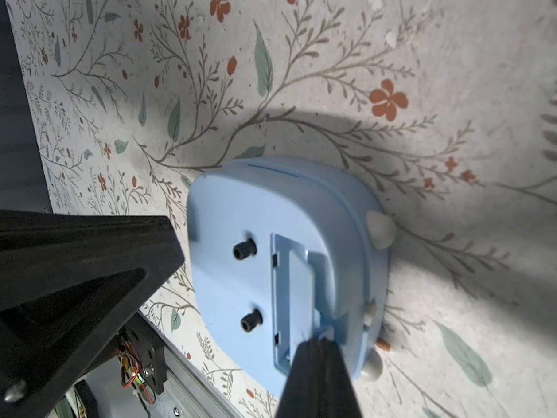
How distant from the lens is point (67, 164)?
42.4cm

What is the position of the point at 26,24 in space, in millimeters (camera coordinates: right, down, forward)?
(-304, -213, 401)

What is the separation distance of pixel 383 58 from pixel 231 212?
80 mm

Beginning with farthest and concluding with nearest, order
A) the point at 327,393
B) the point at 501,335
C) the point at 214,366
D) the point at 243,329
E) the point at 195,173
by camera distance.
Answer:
1. the point at 214,366
2. the point at 195,173
3. the point at 243,329
4. the point at 501,335
5. the point at 327,393

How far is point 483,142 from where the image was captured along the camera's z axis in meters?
0.086

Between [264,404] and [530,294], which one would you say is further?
[264,404]

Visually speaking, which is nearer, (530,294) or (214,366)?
(530,294)

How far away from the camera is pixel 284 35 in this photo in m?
0.131

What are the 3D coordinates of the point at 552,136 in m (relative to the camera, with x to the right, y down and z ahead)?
(0.078, -0.019, 0.073)

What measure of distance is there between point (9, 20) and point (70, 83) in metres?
0.271

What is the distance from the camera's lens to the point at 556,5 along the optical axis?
0.215 ft

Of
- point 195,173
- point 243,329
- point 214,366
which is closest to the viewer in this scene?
point 243,329

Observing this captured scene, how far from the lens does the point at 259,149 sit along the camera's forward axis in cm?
16.2

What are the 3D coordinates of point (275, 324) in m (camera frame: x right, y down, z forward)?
(0.000, 0.042, 0.121)

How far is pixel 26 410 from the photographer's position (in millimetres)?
121

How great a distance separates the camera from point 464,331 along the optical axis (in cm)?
10.7

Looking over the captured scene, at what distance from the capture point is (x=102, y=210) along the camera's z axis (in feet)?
1.215

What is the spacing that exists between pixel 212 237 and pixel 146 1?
0.537 ft

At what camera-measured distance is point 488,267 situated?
9.5 cm

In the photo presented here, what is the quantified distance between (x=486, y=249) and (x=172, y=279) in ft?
0.829

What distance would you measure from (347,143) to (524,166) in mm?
63

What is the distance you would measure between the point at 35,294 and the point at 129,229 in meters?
0.034

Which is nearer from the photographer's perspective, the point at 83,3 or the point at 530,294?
the point at 530,294
